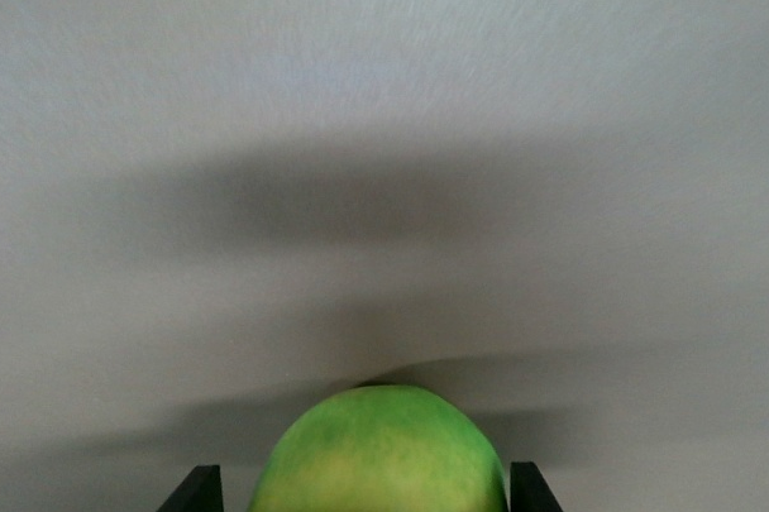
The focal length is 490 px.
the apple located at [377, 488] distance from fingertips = 42mm
